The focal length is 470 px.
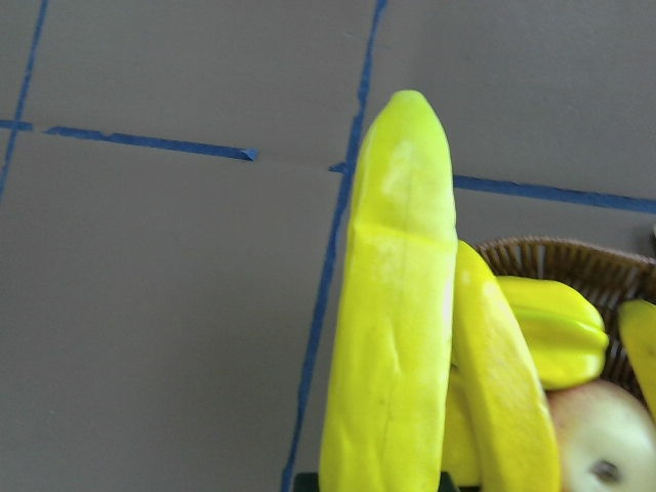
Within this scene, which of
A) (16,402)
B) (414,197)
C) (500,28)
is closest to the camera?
(414,197)

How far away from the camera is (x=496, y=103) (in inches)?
14.88

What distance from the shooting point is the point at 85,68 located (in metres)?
0.523

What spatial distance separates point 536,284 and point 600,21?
0.216 meters

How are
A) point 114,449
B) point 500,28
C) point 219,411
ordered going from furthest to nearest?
point 114,449 → point 219,411 → point 500,28

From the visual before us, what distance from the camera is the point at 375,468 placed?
113 mm

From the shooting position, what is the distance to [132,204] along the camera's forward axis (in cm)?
47.9

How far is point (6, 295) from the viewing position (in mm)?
520

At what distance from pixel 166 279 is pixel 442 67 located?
1.036ft

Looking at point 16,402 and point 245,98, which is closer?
point 245,98

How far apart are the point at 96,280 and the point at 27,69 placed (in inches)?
10.92

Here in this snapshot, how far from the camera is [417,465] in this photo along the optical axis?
114mm

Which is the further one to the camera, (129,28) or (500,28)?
(129,28)

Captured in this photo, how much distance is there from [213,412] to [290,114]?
0.279 meters

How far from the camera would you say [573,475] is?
0.256 meters

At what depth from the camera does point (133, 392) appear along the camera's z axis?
1.487 ft

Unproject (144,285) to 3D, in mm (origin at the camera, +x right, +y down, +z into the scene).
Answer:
(-181, 40, 464)

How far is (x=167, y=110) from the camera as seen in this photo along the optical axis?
0.480 m

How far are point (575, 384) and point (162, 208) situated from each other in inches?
15.01

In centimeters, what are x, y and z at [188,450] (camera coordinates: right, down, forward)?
(-12.7, 18.6, 42.7)

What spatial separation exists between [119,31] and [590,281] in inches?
20.33

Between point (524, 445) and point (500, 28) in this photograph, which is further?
point (500, 28)

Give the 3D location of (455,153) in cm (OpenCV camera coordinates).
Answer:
(10.2, -7.4, 38.3)
